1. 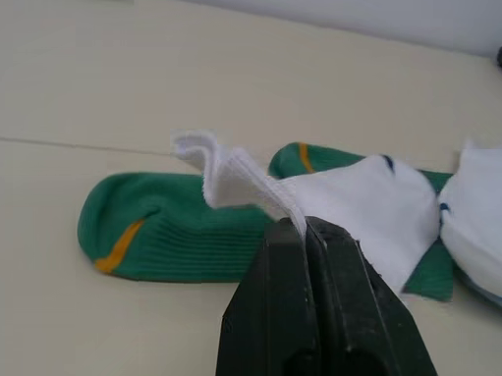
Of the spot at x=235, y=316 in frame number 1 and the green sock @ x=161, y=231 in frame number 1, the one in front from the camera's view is the spot at x=235, y=316 in frame number 1.
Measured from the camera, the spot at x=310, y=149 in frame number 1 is 11 inches away.
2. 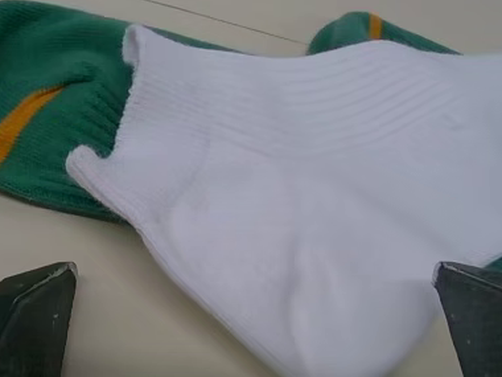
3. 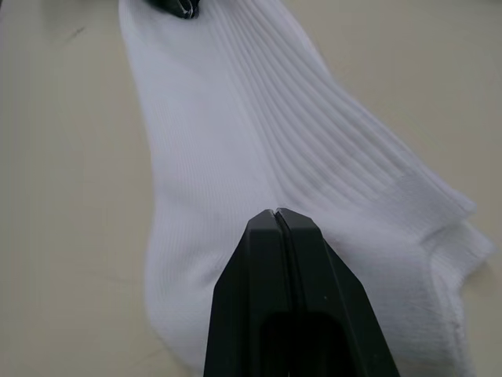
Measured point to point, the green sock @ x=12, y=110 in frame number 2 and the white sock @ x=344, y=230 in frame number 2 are 3 inches apart.
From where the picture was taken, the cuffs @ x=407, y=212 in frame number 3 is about 4 inches away.
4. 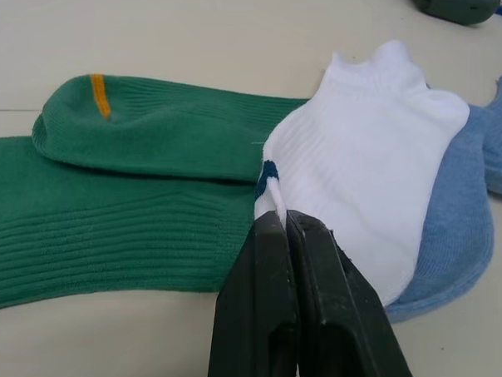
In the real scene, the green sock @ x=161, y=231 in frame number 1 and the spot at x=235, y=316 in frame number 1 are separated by 6 inches, point to point.
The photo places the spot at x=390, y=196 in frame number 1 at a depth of 9 inches.
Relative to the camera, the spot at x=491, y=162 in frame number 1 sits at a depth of 13 inches.
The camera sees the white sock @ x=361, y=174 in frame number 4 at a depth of 6 inches.
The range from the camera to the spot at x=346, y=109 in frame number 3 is 4 inches.
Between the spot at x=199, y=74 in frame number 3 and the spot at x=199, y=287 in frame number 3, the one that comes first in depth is the spot at x=199, y=287 in frame number 3.
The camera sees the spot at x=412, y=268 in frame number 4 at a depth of 5 inches.
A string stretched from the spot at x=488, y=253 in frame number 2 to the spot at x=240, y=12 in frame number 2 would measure 5 inches.
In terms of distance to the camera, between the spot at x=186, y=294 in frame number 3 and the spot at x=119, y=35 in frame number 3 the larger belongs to the spot at x=119, y=35 in frame number 3.
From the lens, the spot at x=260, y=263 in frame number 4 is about 3 inches away.
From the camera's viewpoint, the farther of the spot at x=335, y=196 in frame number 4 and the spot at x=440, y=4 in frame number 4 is the spot at x=440, y=4 in frame number 4.
